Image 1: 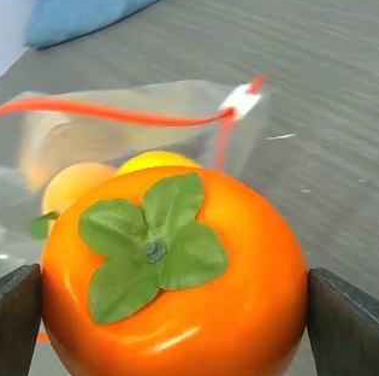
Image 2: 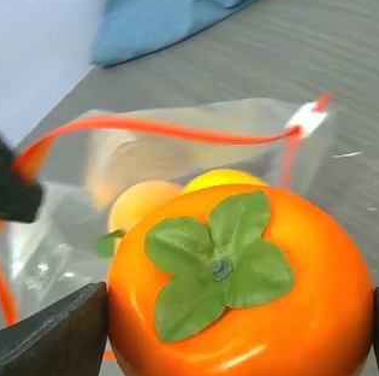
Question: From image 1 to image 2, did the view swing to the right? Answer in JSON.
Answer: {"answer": "no"}

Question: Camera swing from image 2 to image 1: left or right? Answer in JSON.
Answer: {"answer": "right"}

